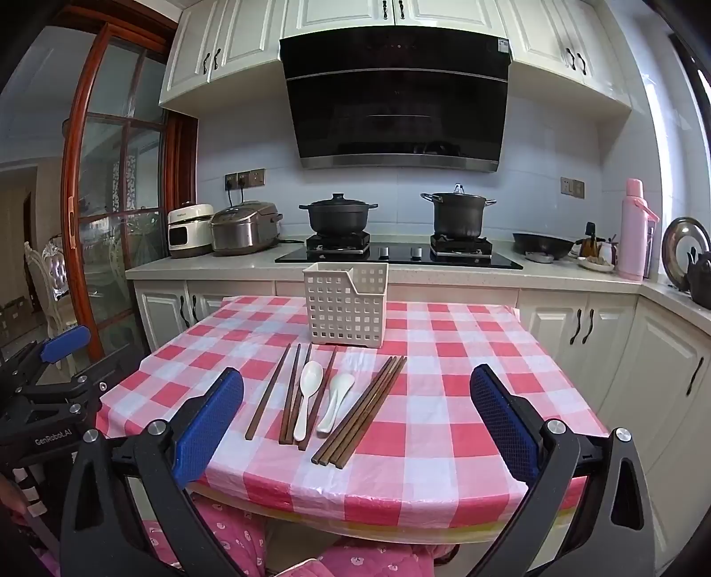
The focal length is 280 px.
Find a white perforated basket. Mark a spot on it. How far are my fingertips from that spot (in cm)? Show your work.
Where the fingertips would meet: pixel (359, 369), depth ~ 12.9 cm
White perforated basket: pixel (346, 295), depth ~ 48.6 cm
Forward = object depth - fingertip depth = 48.6 - 12.9 = 35.7 cm
Right of the fingertips ~ -1.9 cm
Down from the fingertips ~ -3.4 cm
Straight-line distance = sqrt(forward**2 + right**2 + down**2) = sqrt(35.7**2 + (-1.9)**2 + (-3.4)**2) = 35.9 cm
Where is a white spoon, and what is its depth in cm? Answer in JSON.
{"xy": [312, 373], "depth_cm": 40.5}
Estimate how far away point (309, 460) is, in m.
0.260
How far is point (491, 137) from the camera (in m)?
0.931
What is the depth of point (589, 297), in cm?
67.5
